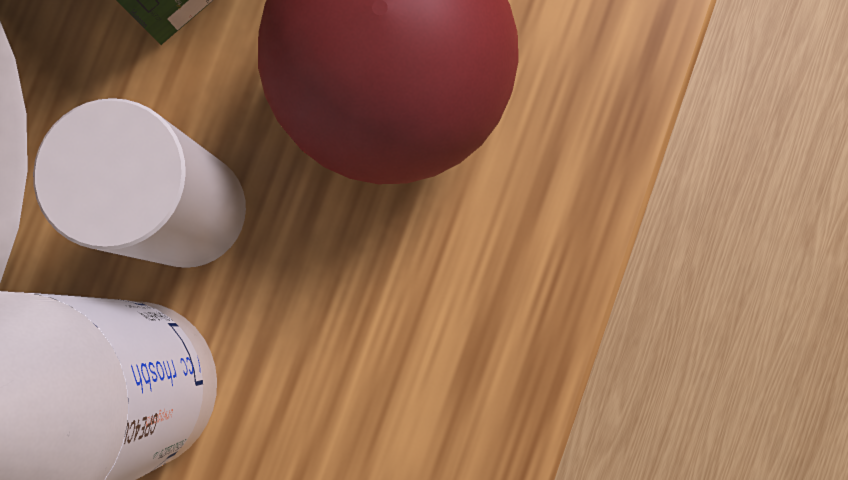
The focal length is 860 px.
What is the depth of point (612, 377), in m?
1.050
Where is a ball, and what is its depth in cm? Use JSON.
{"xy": [388, 81], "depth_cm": 19.1}
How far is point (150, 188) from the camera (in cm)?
19.1
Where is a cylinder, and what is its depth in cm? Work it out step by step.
Location: (136, 186)
Opposite edges: (125, 255), (156, 113)
Apparent span = sqrt((156 - 125)^2 + (255 - 113)^2) = 145 px
Physical span ≈ 3.3 cm
Depth = focal length * physical span / apparent span = 860 * 3.3 / 145 = 19.6 cm
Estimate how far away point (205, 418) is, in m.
0.242
